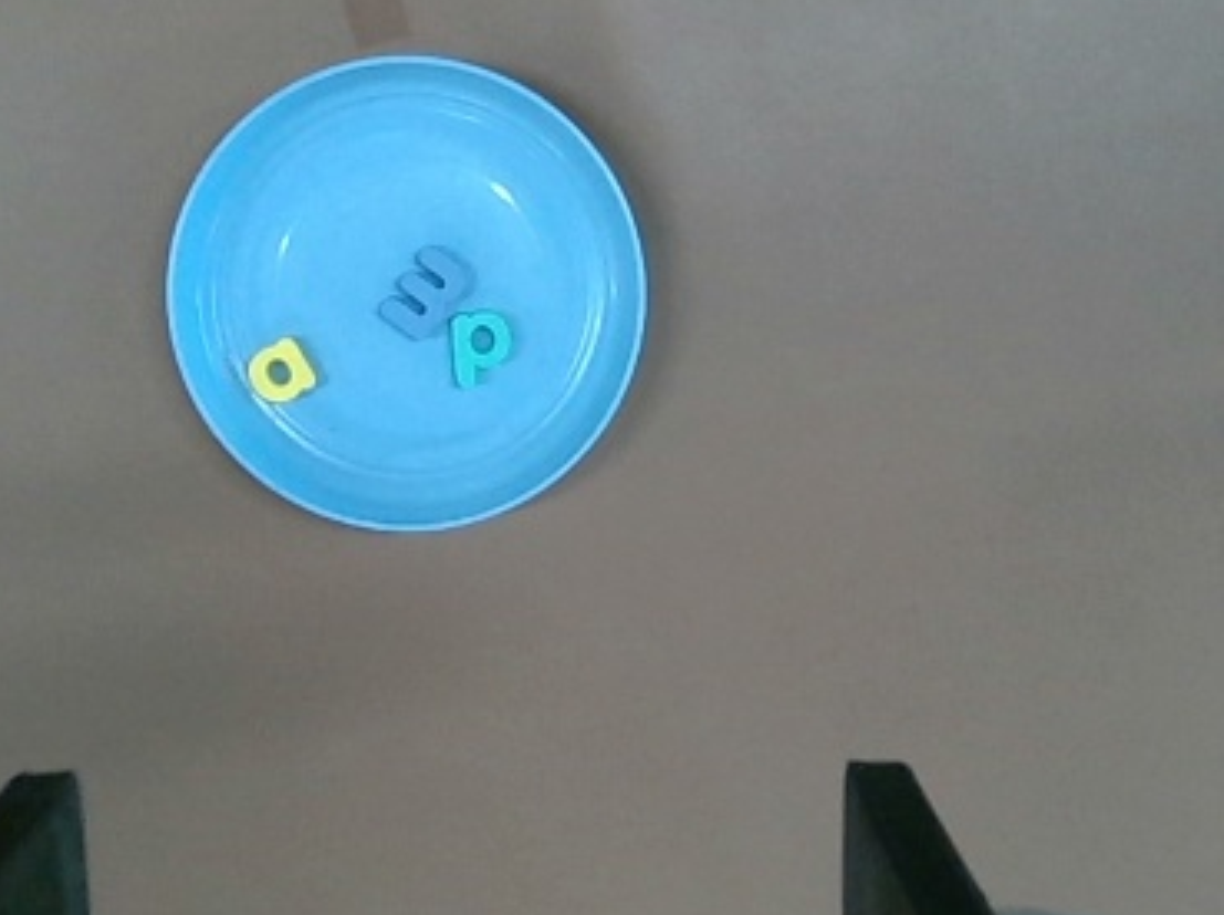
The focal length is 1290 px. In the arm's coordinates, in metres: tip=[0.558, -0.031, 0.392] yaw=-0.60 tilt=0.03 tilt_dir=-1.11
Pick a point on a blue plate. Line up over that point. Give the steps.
Blue plate: pixel (409, 144)
Spot straight below the gripper: (507, 359)
Gap right in the picture: about -0.039 m
Gap up in the picture: about 0.093 m
Picture right, in the arm's axes = (cos(yaw), sin(yaw)) = (cos(-0.60), sin(-0.60)) = (0.825, -0.565)
Picture up, in the arm's axes = (-sin(yaw), cos(yaw)) = (0.565, 0.825)
Move = gap right * picture right + gap up * picture up = -0.039 * (0.825, -0.565) + 0.093 * (0.565, 0.825) = (0.020, 0.099) m
Target = tip + move = (0.558, -0.031) + (0.020, 0.099) = (0.578, 0.068) m
Length of the move = sqrt(0.020^2 + 0.099^2) = 0.101 m
Lined up already (within 0.02 m)? 0.101 >= 0.02, so no
